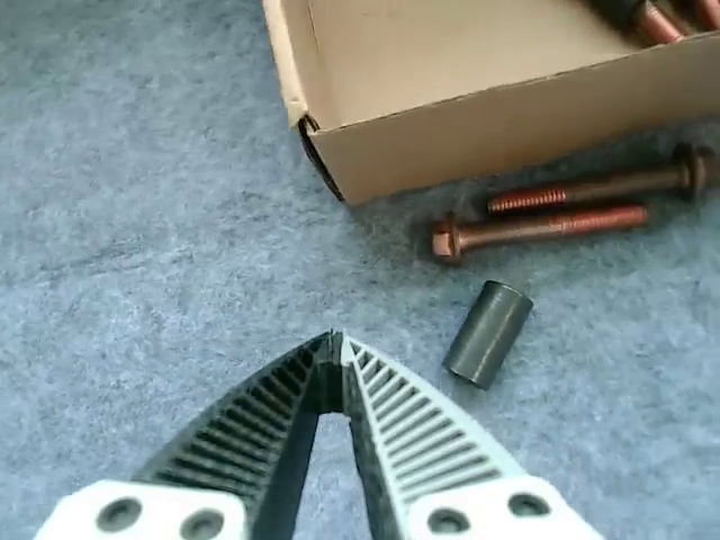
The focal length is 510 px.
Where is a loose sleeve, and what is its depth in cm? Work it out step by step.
Location: (486, 335)
Endpoints: (463, 379), (512, 289)
Span in pixels = sqrt((512 - 463)**2 + (379 - 289)**2) = 102 px
Actual span ~ 3.4 cm
Distance from the camera = focal length * actual span / span in pixels = 510 * 3.4 / 102 = 17.0 cm
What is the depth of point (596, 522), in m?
0.16
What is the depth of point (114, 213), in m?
0.22
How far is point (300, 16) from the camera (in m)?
0.19
